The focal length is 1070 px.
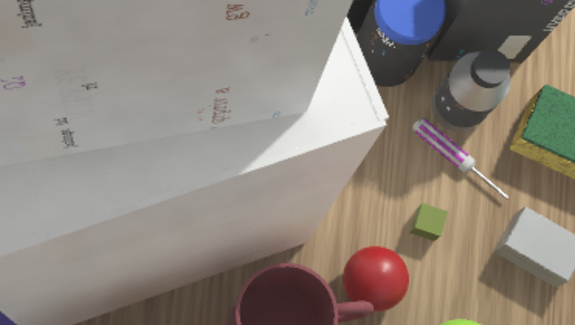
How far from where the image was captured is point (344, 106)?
61.8 centimetres

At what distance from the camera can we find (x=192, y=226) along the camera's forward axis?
0.695 m

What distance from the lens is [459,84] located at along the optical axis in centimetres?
93.1

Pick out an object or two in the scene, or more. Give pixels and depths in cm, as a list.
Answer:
- screwdriver [450,150]: 98.3 cm
- ball [375,277]: 90.4 cm
- jar [400,28]: 89.7 cm

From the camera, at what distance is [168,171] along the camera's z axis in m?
0.596

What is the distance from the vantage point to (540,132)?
97.0cm

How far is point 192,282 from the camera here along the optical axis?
3.088ft

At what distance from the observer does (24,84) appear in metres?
0.472

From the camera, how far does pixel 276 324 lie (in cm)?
93.7

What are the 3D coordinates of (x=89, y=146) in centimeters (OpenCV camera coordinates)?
(-11.0, -0.9, 58.6)

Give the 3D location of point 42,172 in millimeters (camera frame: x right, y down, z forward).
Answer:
(-137, 6, 588)
